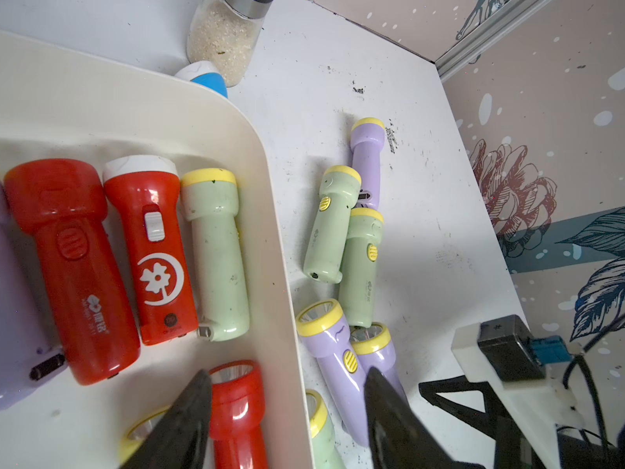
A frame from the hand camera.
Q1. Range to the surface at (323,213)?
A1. That's 282 millimeters.

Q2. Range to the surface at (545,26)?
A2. That's 576 millimeters.

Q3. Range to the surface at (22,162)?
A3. That's 156 millimeters.

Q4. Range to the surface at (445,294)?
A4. That's 433 millimeters.

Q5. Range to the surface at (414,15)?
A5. That's 563 millimeters.

